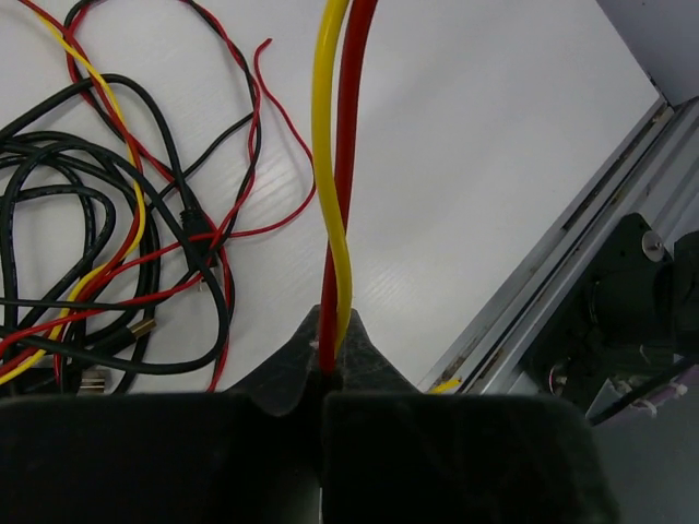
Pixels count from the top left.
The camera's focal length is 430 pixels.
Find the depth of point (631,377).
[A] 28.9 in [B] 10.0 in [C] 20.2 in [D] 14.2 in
[D]
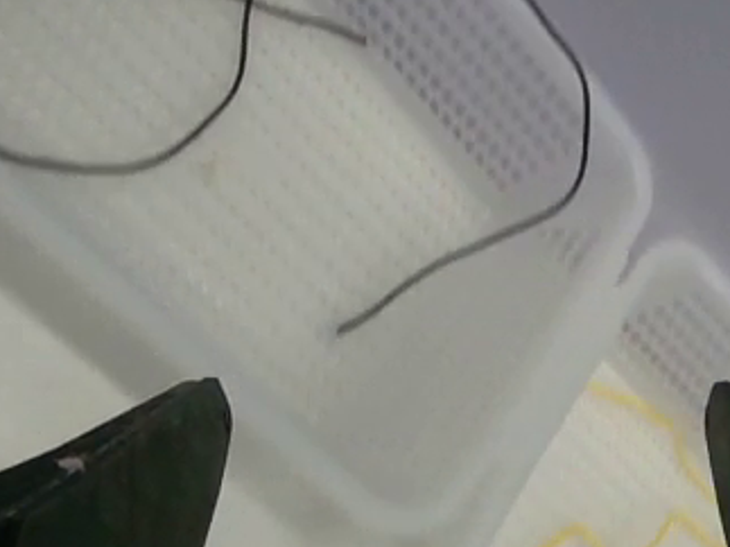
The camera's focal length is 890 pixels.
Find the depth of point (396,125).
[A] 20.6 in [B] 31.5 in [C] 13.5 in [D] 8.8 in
[A]
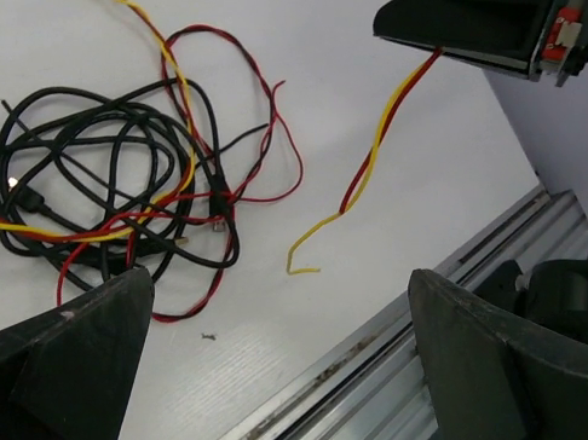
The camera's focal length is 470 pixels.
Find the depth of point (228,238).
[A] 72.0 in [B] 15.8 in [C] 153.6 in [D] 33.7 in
[B]
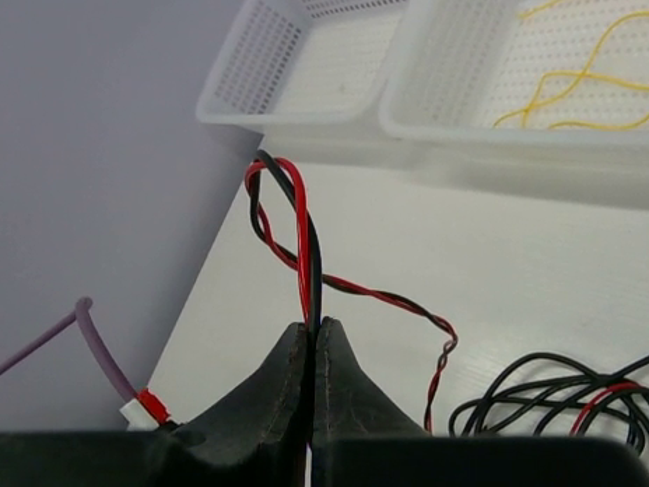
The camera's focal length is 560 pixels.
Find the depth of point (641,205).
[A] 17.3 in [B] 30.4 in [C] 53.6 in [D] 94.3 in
[A]
